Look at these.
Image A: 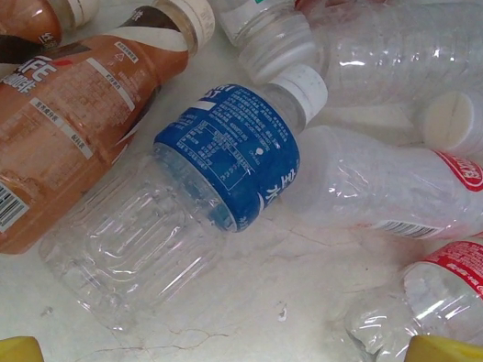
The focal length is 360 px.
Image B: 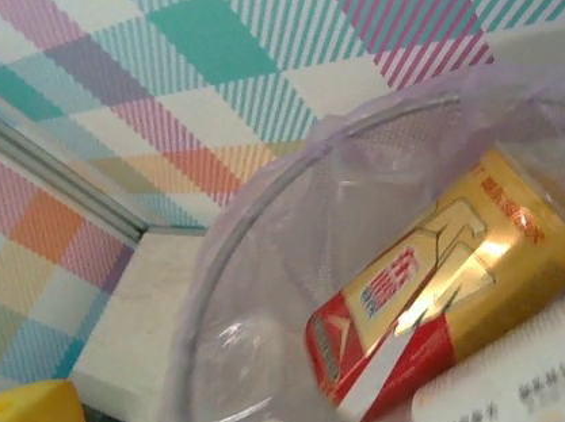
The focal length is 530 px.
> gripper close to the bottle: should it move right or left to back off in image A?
right
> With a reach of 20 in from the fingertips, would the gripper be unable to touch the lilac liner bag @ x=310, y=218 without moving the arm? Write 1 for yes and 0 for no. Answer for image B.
0
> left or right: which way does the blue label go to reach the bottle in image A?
left
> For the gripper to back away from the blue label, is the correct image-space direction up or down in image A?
down
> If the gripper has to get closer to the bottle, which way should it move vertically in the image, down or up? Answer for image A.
up
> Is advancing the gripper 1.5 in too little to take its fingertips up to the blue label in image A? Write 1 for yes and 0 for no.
1
